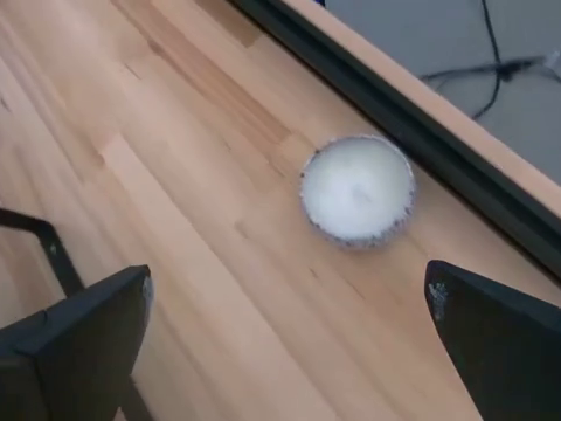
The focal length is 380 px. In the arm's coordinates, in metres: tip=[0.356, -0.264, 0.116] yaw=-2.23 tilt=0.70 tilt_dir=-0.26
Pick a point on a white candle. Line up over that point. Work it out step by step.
White candle: at (355, 191)
Spot straight below the gripper: (338, 297)
Error right in the image ≈ 0.015 m
Error up in the image ≈ 0.054 m
Image right, in the arm's axes = (cos(yaw), sin(yaw)) = (cos(-2.23), sin(-2.23)) = (-0.612, -0.790)
Image up, in the arm's axes = (-sin(yaw), cos(yaw)) = (0.790, -0.612)
Move = error right × image right + error up × image up = 0.015 × (-0.612, -0.790) + 0.054 × (0.790, -0.612) = (0.033, -0.045) m
Goal = tip + move = (0.356, -0.264) + (0.033, -0.045) = (0.389, -0.309) m
Distance to move = √(0.033² + (-0.045)²) = 0.056 m
Lined up to begin with (within 0.02 m)? 0.056 ≥ 0.02, so no
